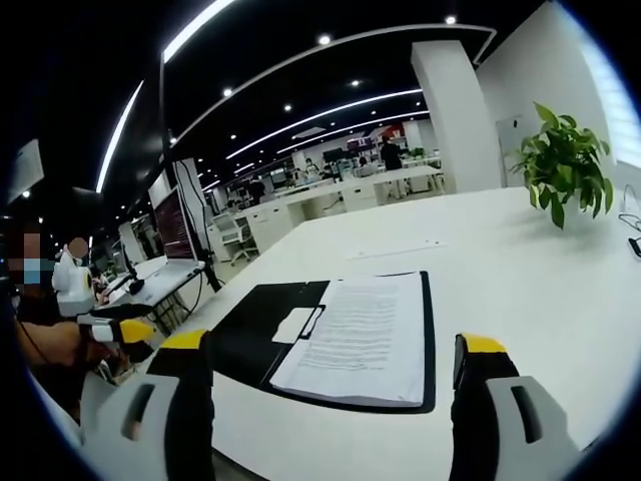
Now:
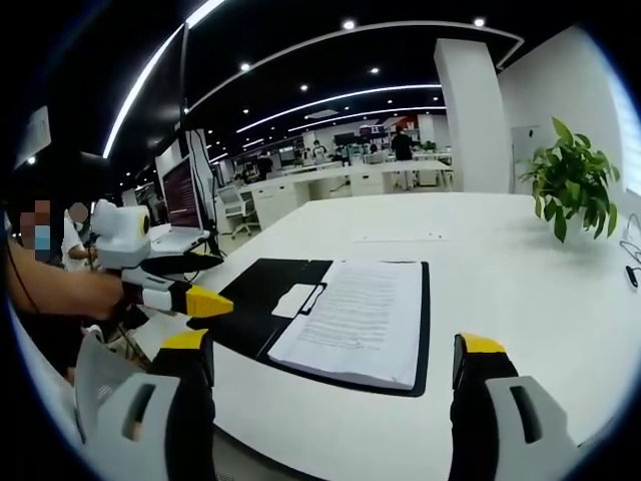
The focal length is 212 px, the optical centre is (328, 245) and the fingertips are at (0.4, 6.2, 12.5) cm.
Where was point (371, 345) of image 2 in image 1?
[374, 365]
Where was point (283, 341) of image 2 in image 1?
[285, 368]
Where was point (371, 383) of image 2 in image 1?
[376, 404]
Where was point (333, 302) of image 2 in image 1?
[332, 323]
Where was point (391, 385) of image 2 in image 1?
[397, 404]
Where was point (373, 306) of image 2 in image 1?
[373, 323]
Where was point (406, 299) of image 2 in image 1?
[407, 312]
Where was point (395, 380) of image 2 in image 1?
[401, 399]
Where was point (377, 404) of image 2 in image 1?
[383, 425]
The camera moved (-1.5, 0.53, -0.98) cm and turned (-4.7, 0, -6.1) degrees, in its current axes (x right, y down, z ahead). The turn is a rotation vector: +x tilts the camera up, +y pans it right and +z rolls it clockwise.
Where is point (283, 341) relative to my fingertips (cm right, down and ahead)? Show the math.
In image 1: (285, 368)
Lens distortion: too large to triangulate
Estimated depth ≈ 30.7 cm
Right of the camera ≈ -7.1 cm
Down from the camera ≈ 15.2 cm
Offset = (right, down, depth) - fingertips = (-7.1, 15.2, 30.7) - (0.4, 6.2, 12.5) = (-7.5, 9.0, 18.2) cm
Between the fingers? no
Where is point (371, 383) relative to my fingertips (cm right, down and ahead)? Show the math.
In image 1: (376, 404)
Lens distortion: too large to triangulate
Estimated depth ≈ 22.2 cm
Right of the camera ≈ 5.3 cm
Down from the camera ≈ 17.3 cm
Offset = (right, down, depth) - fingertips = (5.3, 17.3, 22.2) - (0.4, 6.2, 12.5) = (4.9, 11.1, 9.7) cm
Between the fingers? no
